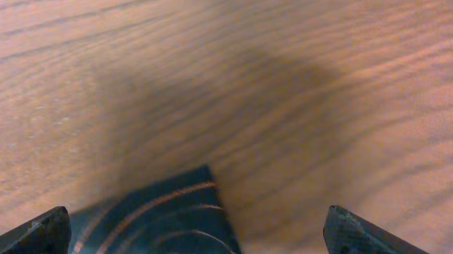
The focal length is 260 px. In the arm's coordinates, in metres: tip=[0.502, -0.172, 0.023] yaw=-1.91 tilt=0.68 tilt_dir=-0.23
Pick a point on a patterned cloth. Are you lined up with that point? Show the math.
Patterned cloth: at (154, 234)
Going straight down, the gripper lands at: (201, 221)
Gap right in the image ≈ -0.023 m
Gap up in the image ≈ -0.006 m
Image right, in the arm's axes = (cos(yaw), sin(yaw)) = (cos(-1.91), sin(-1.91)) = (-0.333, -0.943)
Image up, in the arm's axes = (-sin(yaw), cos(yaw)) = (0.943, -0.333)
Move = gap right × image right + gap up × image up = -0.023 × (-0.333, -0.943) + (-0.006) × (0.943, -0.333) = (0.002, 0.024) m
Target = tip + move = (0.502, -0.172) + (0.002, 0.024) = (0.504, -0.148) m
Distance to move = √(0.002² + 0.024²) = 0.024 m
Lined up (within 0.02 m)? 0.024 ≥ 0.02, so no
